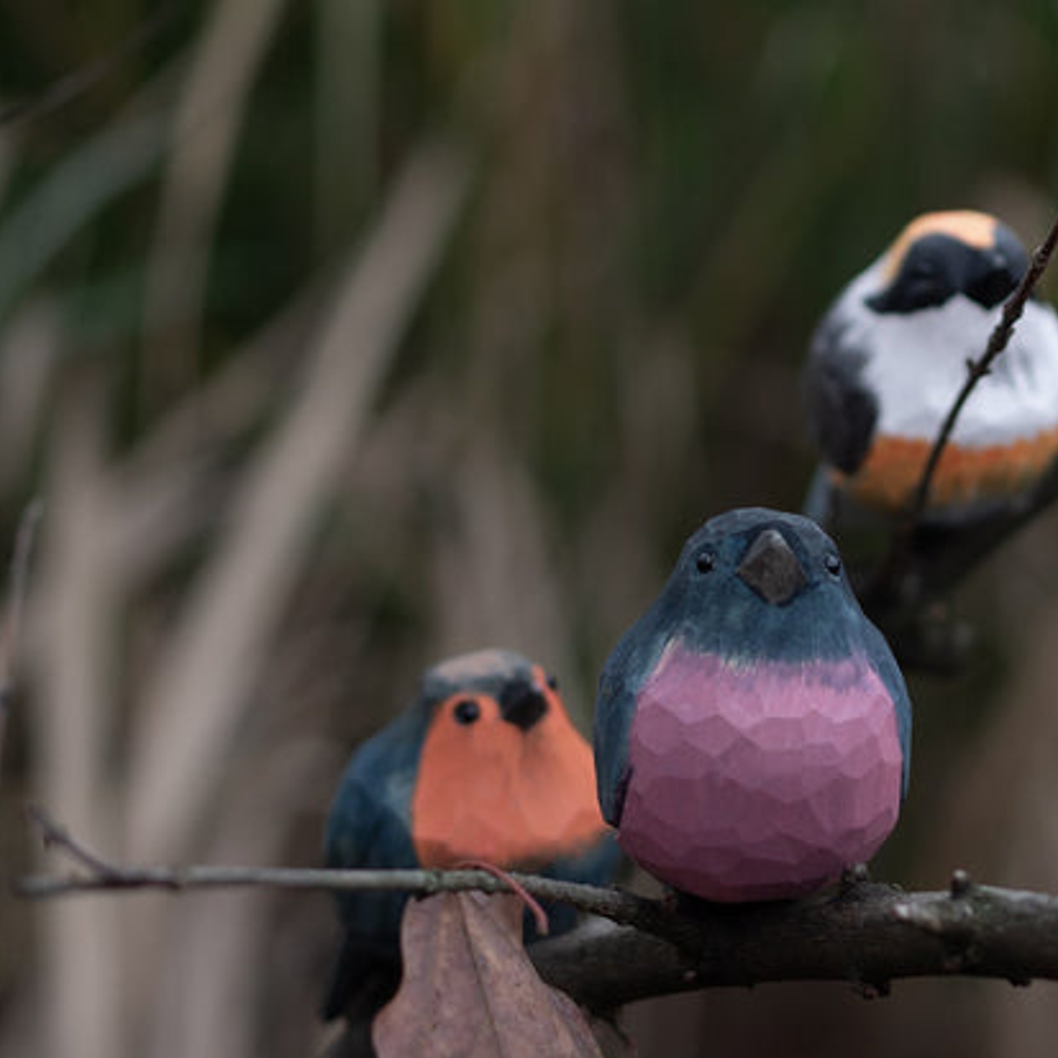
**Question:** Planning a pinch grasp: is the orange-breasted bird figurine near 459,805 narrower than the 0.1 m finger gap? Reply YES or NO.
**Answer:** YES.

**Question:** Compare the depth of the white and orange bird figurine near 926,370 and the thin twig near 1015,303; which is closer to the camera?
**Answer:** thin twig

